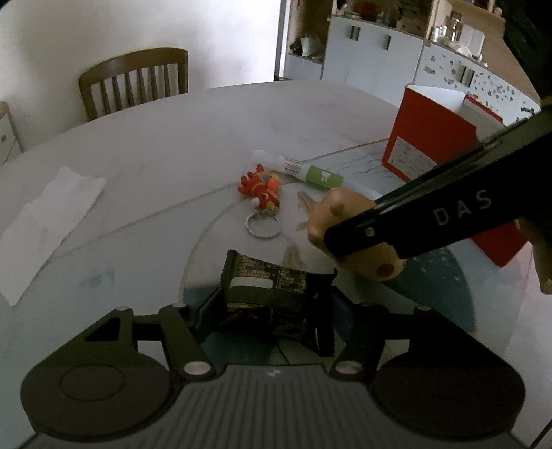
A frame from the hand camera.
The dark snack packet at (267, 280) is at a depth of 5.4 in.
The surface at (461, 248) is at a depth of 8.6 in.
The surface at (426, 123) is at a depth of 8.9 in.
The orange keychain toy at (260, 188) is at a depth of 9.0 in.
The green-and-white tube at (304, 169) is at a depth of 9.7 in.
